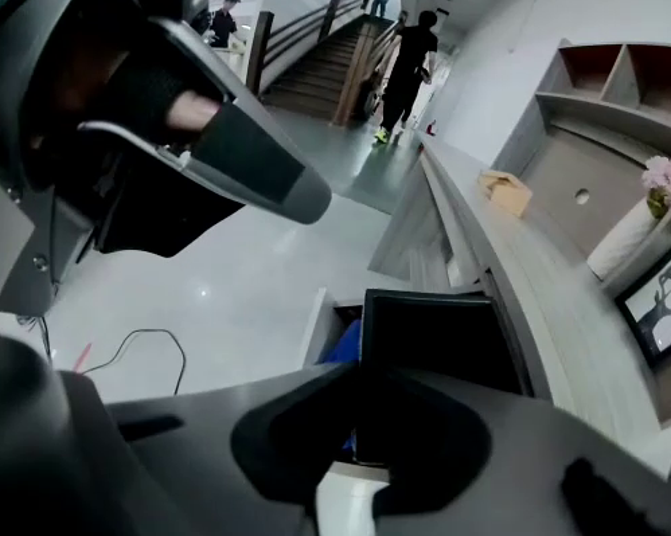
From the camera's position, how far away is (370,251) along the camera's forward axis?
3.886 ft

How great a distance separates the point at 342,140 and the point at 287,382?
7.280ft

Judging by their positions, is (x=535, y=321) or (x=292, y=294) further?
(x=292, y=294)

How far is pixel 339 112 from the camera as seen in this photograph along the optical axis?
2144mm

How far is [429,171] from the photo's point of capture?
18.81 inches

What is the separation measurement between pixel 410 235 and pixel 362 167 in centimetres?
86.2

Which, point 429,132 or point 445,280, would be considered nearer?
point 445,280

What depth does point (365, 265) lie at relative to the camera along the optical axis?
3.634 feet

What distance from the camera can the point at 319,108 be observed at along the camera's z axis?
229.4 centimetres

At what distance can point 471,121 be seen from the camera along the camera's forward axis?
4.008 ft

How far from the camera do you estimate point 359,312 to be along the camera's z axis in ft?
0.880

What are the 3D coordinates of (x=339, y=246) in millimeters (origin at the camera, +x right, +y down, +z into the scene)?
(22, -123, 1161)

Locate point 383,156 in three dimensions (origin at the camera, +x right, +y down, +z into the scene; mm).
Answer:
(454, -1110, 1807)

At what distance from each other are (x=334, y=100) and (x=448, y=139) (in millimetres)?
1620

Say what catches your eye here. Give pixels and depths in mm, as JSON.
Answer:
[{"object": "open drawer", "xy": [315, 324], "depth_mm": 233}]

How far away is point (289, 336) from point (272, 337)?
0.068 metres

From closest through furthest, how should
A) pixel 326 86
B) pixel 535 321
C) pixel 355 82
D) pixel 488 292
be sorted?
pixel 535 321 < pixel 488 292 < pixel 355 82 < pixel 326 86

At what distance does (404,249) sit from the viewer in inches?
36.88
